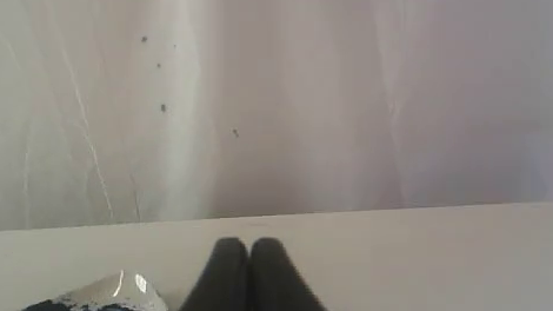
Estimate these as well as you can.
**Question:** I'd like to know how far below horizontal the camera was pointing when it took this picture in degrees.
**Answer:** approx. 17 deg

